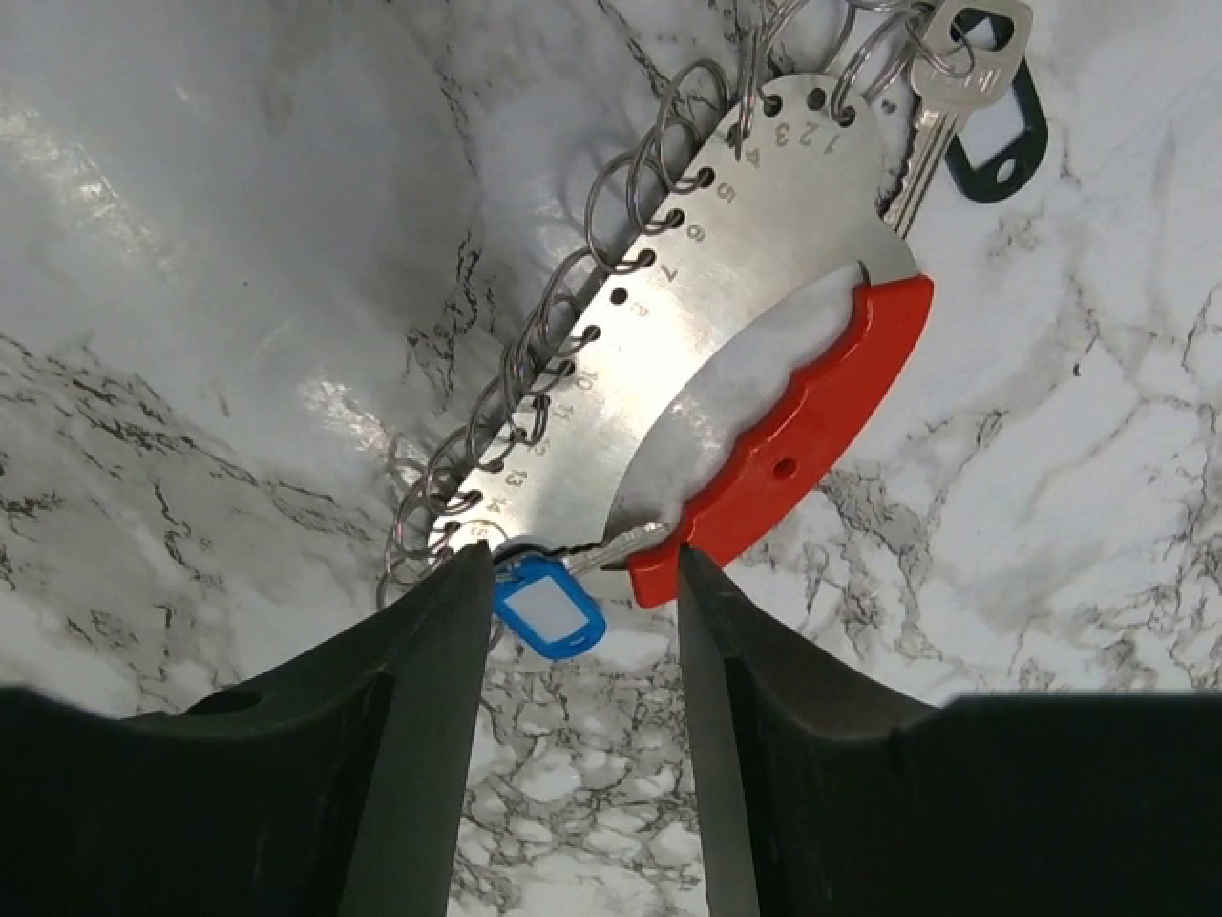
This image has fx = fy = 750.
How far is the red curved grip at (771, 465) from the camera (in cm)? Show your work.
Actual size ≈ 11.6 cm
Opposite edges: (653, 606), (928, 279)
Apparent size = √((928 - 653)² + (606 - 279)²) = 427 px
Distance from the camera = focal length × actual size / apparent size = 750 × 11.6 / 427 = 20.4 cm
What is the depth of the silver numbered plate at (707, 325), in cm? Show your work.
Actual size ≈ 12.0 cm
Opposite edges: (476, 489), (883, 141)
Apparent size = √((883 - 476)² + (489 - 141)²) = 535 px
Distance from the camera = focal length × actual size / apparent size = 750 × 12.0 / 535 = 16.8 cm
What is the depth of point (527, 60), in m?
0.134
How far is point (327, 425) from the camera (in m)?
0.165
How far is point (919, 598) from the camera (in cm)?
26.8
